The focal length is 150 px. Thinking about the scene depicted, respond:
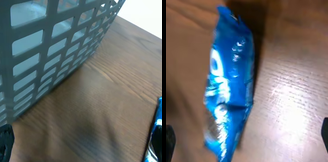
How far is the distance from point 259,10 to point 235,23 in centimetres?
3.0

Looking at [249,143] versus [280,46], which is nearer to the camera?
[280,46]

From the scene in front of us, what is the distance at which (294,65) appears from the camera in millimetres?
141

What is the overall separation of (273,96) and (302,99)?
0.030 metres

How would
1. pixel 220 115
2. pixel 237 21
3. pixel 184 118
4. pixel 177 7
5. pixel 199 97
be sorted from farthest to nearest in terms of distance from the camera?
pixel 184 118 > pixel 199 97 > pixel 177 7 > pixel 220 115 > pixel 237 21

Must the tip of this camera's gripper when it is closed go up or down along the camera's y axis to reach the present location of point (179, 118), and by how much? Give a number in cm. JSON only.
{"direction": "down", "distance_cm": 3.9}

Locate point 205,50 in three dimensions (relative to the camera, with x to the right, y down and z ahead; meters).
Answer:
(-0.055, -0.040, 0.193)

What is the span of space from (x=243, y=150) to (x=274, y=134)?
6.6cm

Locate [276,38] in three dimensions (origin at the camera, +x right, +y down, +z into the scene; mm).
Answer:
(29, -41, 143)

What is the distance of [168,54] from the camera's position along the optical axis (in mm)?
238

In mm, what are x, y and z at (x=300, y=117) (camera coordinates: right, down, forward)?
(56, 38, 154)

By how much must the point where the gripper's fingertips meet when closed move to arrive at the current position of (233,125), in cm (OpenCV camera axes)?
(-1.3, 1.6, 7.1)

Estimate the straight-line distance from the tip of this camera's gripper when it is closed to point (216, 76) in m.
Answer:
0.072

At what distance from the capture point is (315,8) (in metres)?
0.120

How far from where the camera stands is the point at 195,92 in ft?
0.755

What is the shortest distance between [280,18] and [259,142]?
150mm

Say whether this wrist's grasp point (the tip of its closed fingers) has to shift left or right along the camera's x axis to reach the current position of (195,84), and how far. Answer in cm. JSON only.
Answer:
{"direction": "left", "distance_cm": 7.7}

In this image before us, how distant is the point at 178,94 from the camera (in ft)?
0.839

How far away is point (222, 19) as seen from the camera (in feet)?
0.440

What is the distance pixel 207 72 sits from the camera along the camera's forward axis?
0.204 meters

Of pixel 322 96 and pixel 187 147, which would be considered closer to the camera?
pixel 322 96

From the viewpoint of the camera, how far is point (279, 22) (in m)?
0.137

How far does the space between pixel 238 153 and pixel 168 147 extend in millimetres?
156

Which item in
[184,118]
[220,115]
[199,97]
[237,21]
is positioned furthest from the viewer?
[184,118]

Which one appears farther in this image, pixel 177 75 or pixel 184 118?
pixel 184 118

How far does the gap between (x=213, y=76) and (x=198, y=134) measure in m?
0.162

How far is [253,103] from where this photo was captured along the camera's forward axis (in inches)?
7.07
